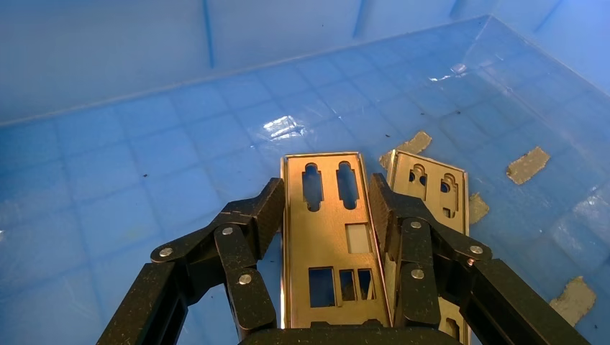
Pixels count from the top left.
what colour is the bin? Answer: The bin is blue.
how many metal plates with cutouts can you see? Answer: There are two metal plates with cutouts.
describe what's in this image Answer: A black two-fingered gripper is at a punched metal plate in a blue plastic bin, with a second similar plate beside it and a few torn brownish scraps on the bottom.
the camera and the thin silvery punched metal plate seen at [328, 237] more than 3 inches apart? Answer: yep
